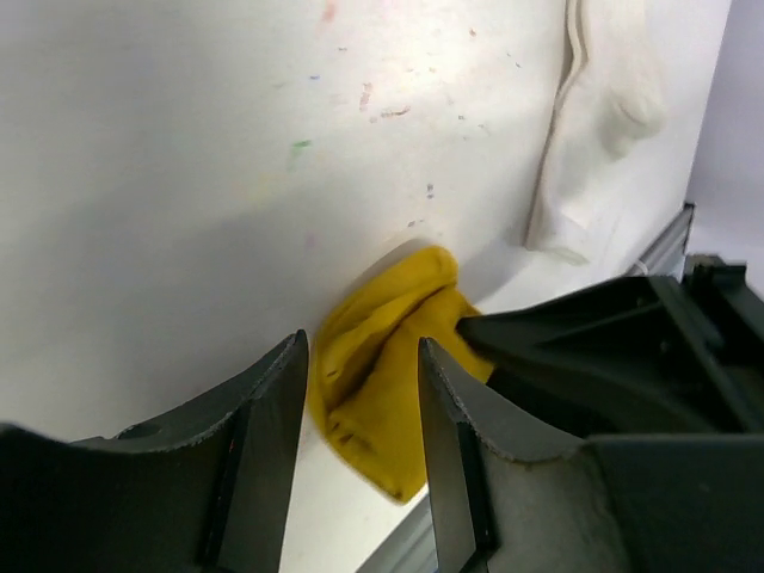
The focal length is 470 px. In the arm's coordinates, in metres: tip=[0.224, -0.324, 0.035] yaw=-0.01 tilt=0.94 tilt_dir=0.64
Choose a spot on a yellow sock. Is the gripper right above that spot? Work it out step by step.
Yellow sock: at (382, 394)
Where the gripper would land: (311, 321)
Gap right in the picture ~ 0.012 m
Gap up in the picture ~ -0.026 m
Picture right, in the arm's axes = (cos(yaw), sin(yaw)) = (cos(-0.01), sin(-0.01)) = (1.000, -0.010)
Picture up, in the arm's axes = (-sin(yaw), cos(yaw)) = (0.010, 1.000)
Move = gap right * picture right + gap up * picture up = 0.012 * (1.000, -0.010) + (-0.026) * (0.010, 1.000) = (0.012, -0.026) m
Goal = tip + move = (0.224, -0.324) + (0.012, -0.026) = (0.236, -0.350) m
Distance to move = sqrt(0.012**2 + (-0.026)**2) = 0.029 m
Lined up (within 0.02 m)? 0.029 >= 0.02, so no
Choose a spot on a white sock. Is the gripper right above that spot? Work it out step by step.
White sock: at (597, 108)
Where the gripper would land: (311, 321)
Gap right in the picture ~ 0.203 m
Gap up in the picture ~ 0.072 m
Picture right, in the arm's axes = (cos(yaw), sin(yaw)) = (cos(-0.01), sin(-0.01)) = (1.000, -0.010)
Picture up, in the arm's axes = (-sin(yaw), cos(yaw)) = (0.010, 1.000)
Move = gap right * picture right + gap up * picture up = 0.203 * (1.000, -0.010) + 0.072 * (0.010, 1.000) = (0.204, 0.070) m
Goal = tip + move = (0.224, -0.324) + (0.204, 0.070) = (0.428, -0.254) m
Distance to move = sqrt(0.204**2 + 0.070**2) = 0.216 m
Lined up (within 0.02 m)? 0.216 >= 0.02, so no
